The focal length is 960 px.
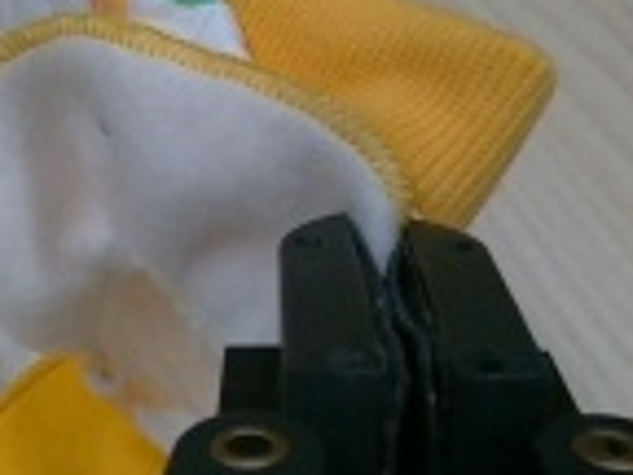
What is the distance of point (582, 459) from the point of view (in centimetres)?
6.9

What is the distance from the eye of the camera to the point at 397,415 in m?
0.08

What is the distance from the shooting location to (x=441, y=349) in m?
0.08

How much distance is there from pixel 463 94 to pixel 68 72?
1.66 inches

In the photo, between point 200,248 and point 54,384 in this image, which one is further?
point 54,384

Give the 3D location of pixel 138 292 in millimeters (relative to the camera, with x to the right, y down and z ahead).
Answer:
(-23, 7, 125)

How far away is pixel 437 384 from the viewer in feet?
0.25

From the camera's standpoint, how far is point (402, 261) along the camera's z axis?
9.6 centimetres

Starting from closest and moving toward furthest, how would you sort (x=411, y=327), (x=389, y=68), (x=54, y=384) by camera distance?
(x=411, y=327)
(x=389, y=68)
(x=54, y=384)

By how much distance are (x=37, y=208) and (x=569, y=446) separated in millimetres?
71

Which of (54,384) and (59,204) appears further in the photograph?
(54,384)

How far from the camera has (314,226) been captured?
9.7cm

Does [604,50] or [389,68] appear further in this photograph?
[604,50]

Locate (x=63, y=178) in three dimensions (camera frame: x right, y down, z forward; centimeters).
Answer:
(-3.0, -0.7, 11.2)

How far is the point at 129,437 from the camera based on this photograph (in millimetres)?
205

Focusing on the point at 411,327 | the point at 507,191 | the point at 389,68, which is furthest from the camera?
the point at 507,191

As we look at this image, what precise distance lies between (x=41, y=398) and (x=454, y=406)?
152 mm

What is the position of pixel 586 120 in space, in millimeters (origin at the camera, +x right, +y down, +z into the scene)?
(74, -32, 263)

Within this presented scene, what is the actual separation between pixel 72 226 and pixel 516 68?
0.185ft

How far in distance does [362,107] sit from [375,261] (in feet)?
0.06

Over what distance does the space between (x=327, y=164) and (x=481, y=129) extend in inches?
0.72

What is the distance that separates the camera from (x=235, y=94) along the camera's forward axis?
0.10m

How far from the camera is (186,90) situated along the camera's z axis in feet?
0.32
